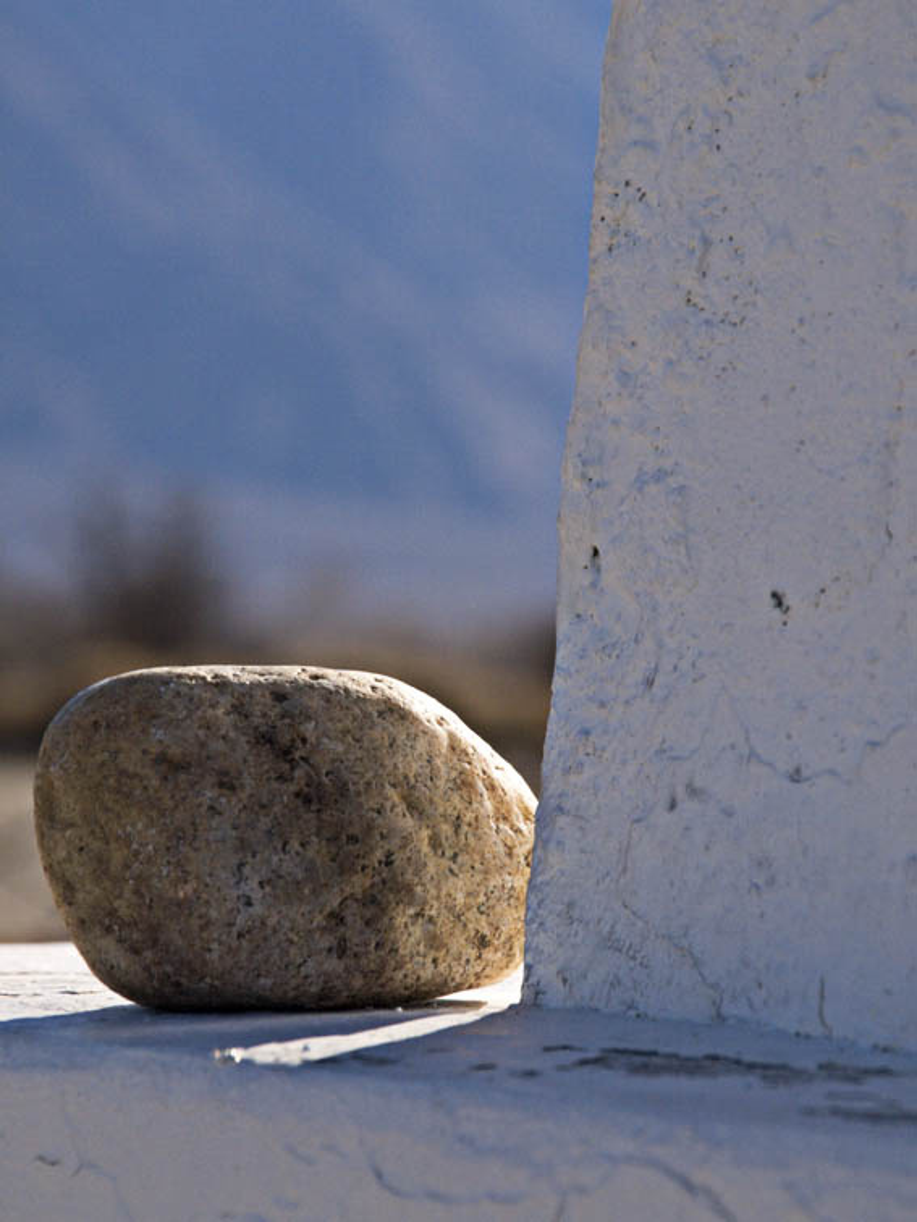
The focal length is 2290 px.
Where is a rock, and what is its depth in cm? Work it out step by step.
Position in the image: (278, 841)
Edge pixels: (36, 807), (526, 875)
Size in the image = √((526 − 36)² + (875 − 807)²) = 495 px
True size ≈ 12.5 cm
Depth = focal length × true size / size in the image = 2290 × 12.5 / 495 = 57.8 cm
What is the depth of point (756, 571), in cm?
52.8
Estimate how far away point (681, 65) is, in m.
0.557
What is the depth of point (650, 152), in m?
0.562
